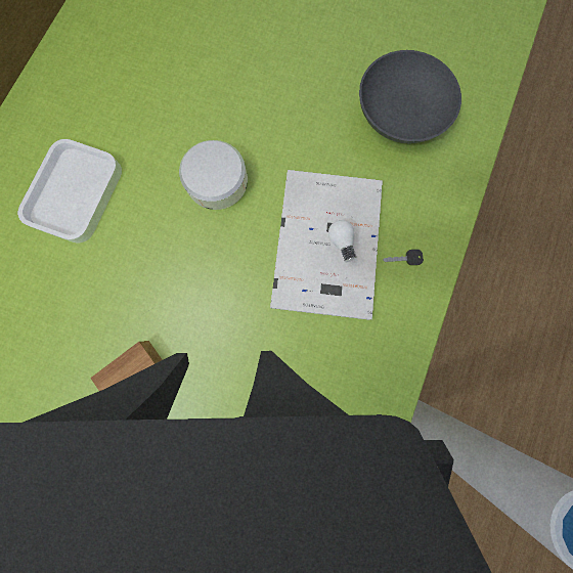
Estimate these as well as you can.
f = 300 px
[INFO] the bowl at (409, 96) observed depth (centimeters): 43.2
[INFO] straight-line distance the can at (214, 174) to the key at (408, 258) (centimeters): 27.7
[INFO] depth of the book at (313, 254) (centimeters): 38.8
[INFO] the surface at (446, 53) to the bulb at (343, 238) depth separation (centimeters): 8.6
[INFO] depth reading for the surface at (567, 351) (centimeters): 101.2
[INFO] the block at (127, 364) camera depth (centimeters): 35.0
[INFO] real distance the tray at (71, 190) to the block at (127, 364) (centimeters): 25.5
